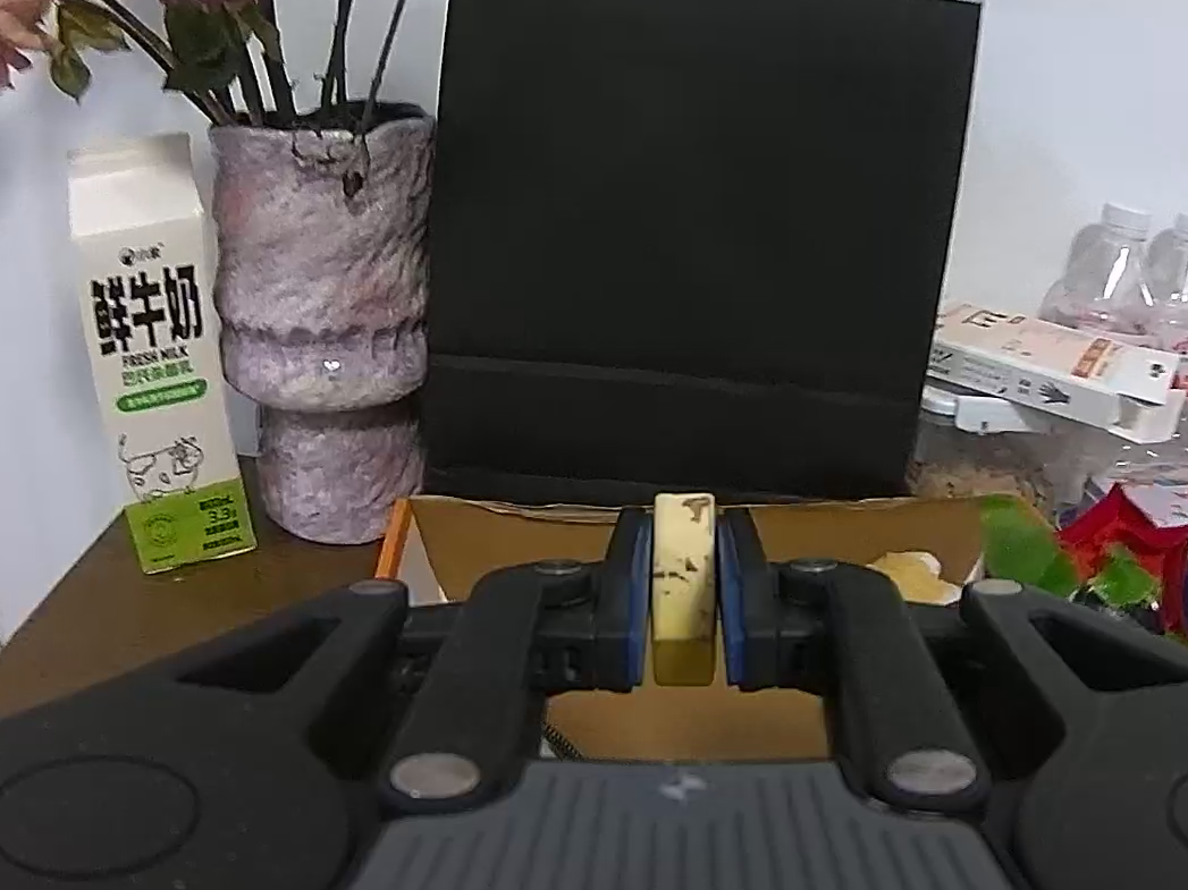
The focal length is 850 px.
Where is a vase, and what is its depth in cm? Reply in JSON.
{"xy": [326, 313], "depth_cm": 39.2}
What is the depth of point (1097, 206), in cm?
51.0
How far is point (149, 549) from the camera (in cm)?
38.9
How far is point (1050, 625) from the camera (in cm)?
8.6
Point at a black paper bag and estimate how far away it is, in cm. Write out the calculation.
Pixel: (700, 235)
Opposite edges: (430, 215), (944, 272)
Apparent size = sqrt((944 - 430)^2 + (272 - 215)^2) = 517 px
Actual size: about 25.0 cm
Depth = focal length * actual size / apparent size = 850 * 25.0 / 517 = 41.1 cm
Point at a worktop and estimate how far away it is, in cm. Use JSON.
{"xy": [65, 608], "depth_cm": 35.0}
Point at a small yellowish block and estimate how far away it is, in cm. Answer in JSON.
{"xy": [682, 574], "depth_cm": 12.5}
